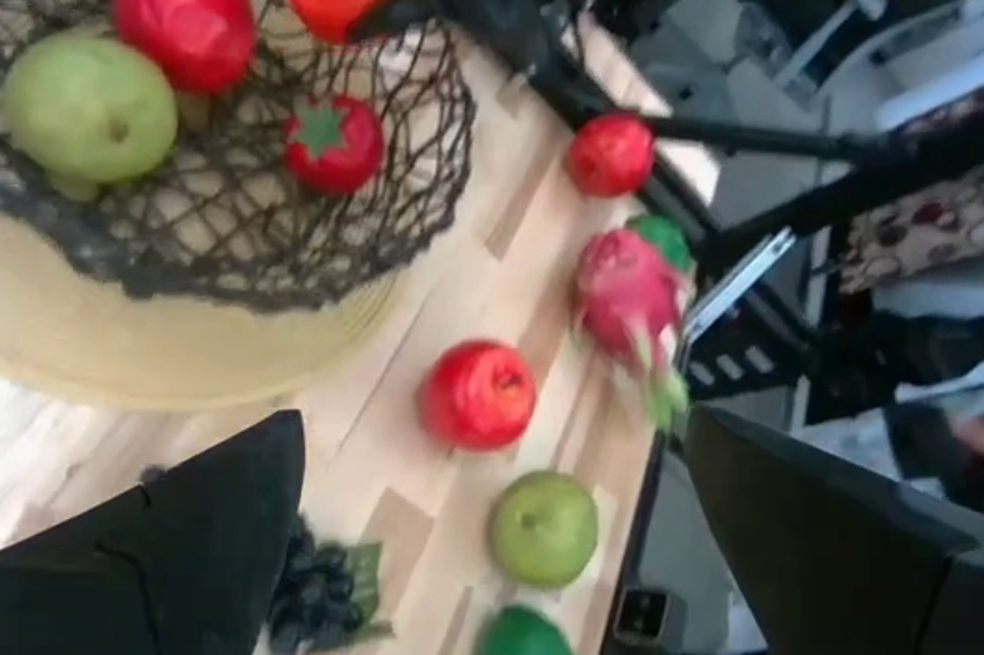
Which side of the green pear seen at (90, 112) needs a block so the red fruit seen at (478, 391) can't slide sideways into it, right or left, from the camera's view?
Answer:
right
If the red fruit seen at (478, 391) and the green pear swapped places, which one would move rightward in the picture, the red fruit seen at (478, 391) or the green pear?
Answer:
the green pear
